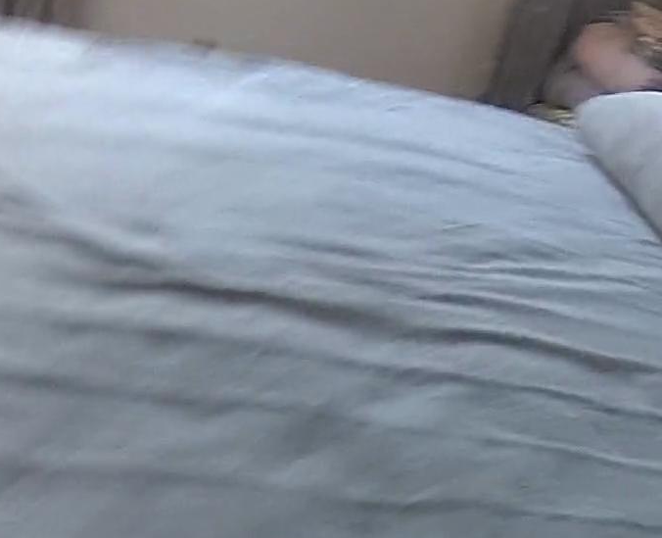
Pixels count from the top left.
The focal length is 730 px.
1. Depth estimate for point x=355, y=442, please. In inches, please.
13 inches
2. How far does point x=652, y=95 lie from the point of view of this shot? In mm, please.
1108 millimetres
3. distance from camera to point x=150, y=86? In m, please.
1.05 metres
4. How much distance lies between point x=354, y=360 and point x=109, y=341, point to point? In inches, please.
5 inches
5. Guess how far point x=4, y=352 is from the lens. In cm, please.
36 centimetres
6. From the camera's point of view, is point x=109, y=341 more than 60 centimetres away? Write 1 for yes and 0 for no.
0
